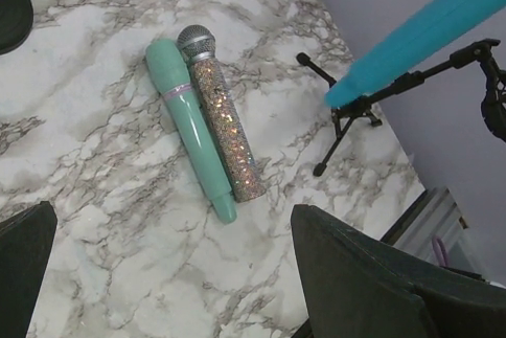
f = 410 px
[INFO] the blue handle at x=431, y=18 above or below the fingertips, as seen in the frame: Above.
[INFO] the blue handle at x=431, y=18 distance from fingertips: 270 mm.
